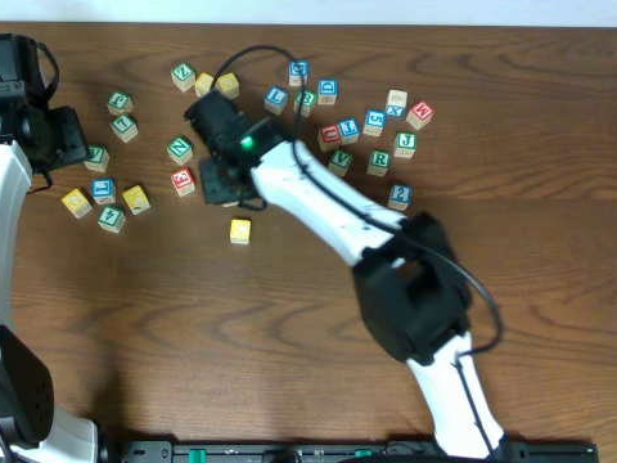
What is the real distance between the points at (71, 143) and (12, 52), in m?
0.151
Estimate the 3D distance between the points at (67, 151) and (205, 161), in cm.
19.8
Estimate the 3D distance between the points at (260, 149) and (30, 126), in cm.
23.9
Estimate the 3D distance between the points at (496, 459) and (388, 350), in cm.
22.5
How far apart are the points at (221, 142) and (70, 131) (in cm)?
18.4
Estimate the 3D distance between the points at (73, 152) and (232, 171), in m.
0.201
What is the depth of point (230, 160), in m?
0.666
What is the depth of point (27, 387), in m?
0.449
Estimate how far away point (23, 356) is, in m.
0.447
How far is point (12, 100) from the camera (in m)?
0.533
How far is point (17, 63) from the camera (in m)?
0.588
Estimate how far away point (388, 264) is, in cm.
51.7
